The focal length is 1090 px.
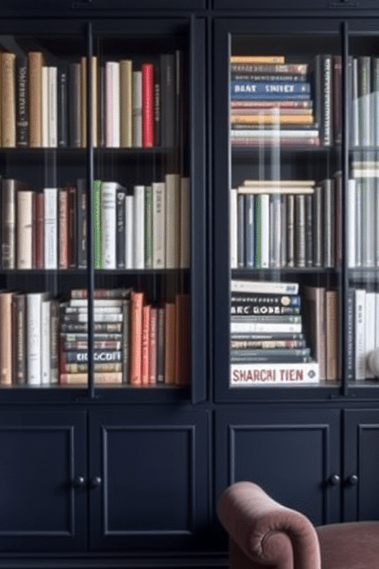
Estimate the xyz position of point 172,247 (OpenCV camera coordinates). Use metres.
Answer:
(-0.06, -0.13, 3.72)

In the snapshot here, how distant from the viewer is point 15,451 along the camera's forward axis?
3.72 metres

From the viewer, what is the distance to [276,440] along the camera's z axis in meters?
3.71

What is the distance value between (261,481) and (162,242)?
878 millimetres

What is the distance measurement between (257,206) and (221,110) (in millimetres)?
343

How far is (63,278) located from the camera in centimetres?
372

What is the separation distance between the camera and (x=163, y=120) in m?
3.70

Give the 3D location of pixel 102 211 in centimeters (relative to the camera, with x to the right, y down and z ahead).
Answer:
(-30, -25, 371)

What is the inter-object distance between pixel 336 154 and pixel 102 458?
1293 millimetres

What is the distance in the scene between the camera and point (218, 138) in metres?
3.65

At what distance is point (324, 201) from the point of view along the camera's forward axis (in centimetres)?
370

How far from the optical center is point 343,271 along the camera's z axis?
367 cm

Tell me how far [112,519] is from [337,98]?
1.61 metres

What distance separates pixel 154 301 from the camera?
12.2 ft

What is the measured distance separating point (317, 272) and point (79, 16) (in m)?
1.17

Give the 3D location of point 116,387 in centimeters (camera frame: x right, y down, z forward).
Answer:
(-25, 35, 371)

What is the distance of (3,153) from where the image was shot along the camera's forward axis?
3.71m

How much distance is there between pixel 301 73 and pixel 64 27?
0.81m
